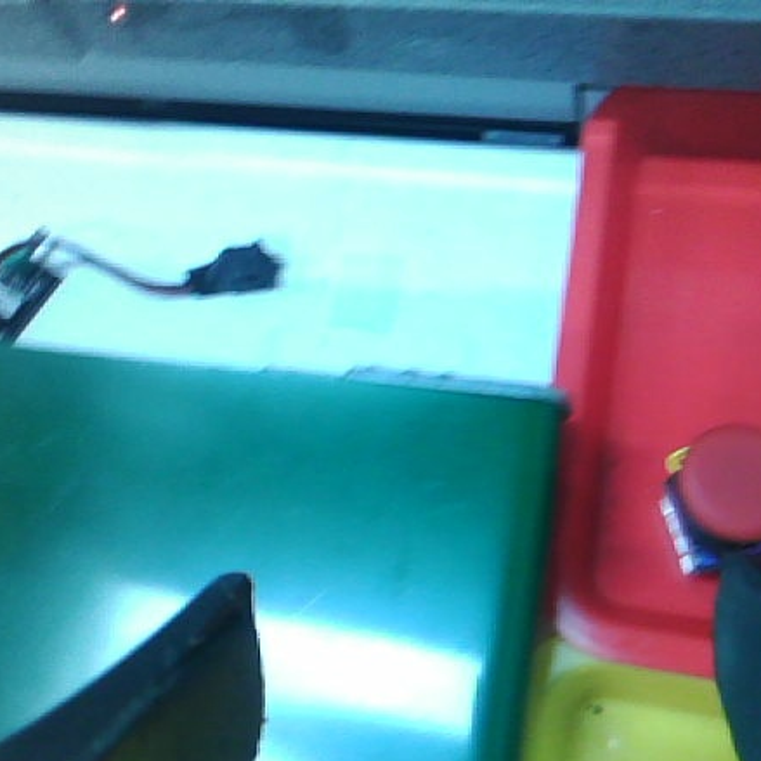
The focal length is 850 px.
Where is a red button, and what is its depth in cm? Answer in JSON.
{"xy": [737, 477], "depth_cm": 26.7}
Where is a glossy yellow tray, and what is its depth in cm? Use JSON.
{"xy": [630, 753], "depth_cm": 31.3}
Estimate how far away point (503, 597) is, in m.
0.273
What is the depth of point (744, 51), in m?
0.325
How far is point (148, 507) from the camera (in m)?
0.298
